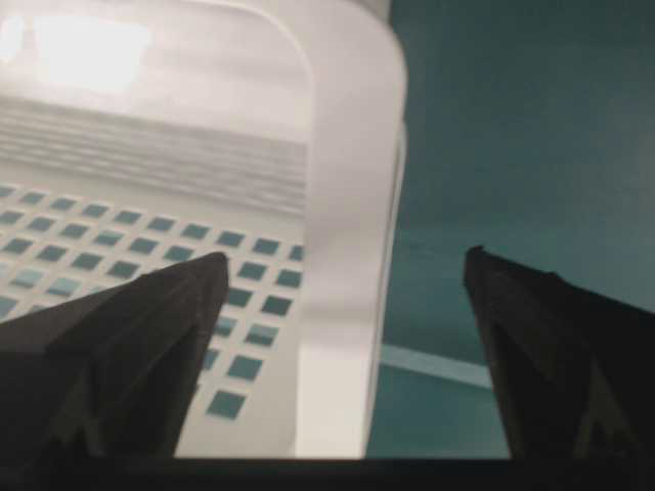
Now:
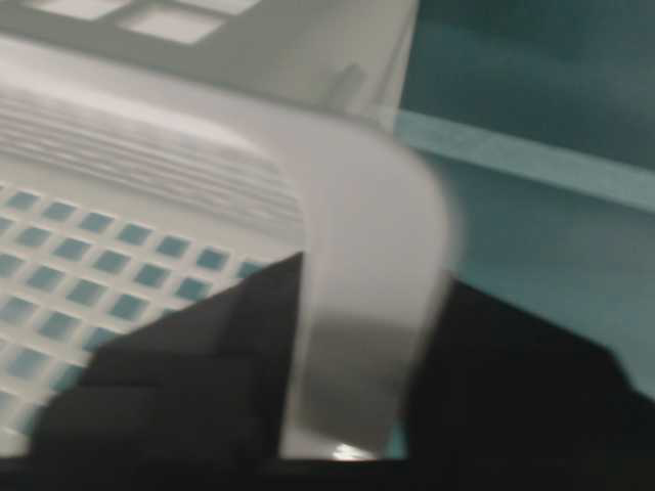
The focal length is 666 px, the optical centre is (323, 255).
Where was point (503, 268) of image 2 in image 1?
[448, 435]
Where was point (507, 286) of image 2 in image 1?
[453, 447]
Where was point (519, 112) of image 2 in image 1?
[438, 344]
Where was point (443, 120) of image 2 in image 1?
[392, 348]
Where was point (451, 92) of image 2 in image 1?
[394, 333]
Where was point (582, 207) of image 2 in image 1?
[490, 398]
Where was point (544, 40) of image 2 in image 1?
[445, 307]
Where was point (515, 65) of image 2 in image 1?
[430, 320]
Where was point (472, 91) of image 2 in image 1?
[407, 333]
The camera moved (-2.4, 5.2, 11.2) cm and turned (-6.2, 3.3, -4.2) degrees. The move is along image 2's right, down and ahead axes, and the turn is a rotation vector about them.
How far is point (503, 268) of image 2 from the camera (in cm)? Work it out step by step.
Match in image 1: (448, 435)
Lens distortion: small
Without the rotation = (448, 435) rotated by (6.2, -3.3, 4.2) degrees = (396, 365)
Disparity in x = 396 − 503 = -107 px
Pixels from centre = 396 − 323 = 73 px
Depth = (focal length × move right − pixels from centre × move ahead) / disparity = (666 × (-2.4) − 73 × 11.2) / (-107) = (-1598.4 − 817.6) / (-107) = -2416 / (-107) = 22.6 cm
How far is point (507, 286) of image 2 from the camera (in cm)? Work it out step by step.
Match in image 1: (453, 447)
Lens distortion: small
Without the rotation = (453, 447) rotated by (6.2, -3.3, 4.2) degrees = (400, 377)
Disparity in x = 400 − 507 = -107 px
Pixels from centre = 400 − 323 = 77 px
Depth = (focal length × move right − pixels from centre × move ahead) / disparity = (666 × (-2.4) − 77 × 11.2) / (-107) = (-1598.4 − 862.4) / (-107) = -2460.8 / (-107) = 23.0 cm
